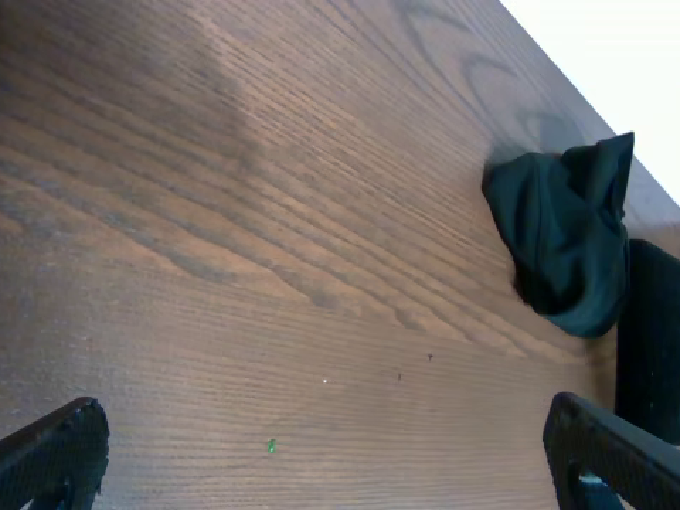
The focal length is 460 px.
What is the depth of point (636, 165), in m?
0.73
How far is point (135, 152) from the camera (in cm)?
22.7
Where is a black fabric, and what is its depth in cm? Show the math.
Location: (554, 196)
Opposite edges: (552, 321), (558, 158)
Span in the image = √((558 − 552)² + (321 − 158)²) = 163 px
Real span ≈ 16.9 cm
Depth = focal length × real span / span in the image = 460 × 16.9 / 163 = 47.7 cm
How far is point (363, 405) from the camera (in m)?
0.32
